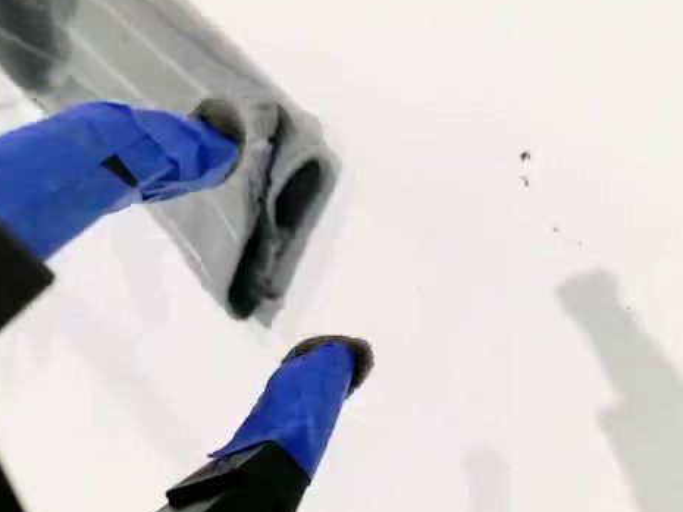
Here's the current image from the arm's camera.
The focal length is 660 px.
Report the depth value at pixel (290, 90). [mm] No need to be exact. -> 316 mm
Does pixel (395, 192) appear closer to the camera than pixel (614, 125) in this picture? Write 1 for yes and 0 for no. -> 0
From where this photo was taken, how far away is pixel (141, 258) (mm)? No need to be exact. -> 425 mm
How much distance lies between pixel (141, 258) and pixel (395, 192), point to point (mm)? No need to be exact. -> 215 mm
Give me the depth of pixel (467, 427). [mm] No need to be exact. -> 245 mm
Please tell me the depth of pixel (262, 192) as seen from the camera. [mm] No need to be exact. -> 289 mm
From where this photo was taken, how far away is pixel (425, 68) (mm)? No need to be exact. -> 258 mm
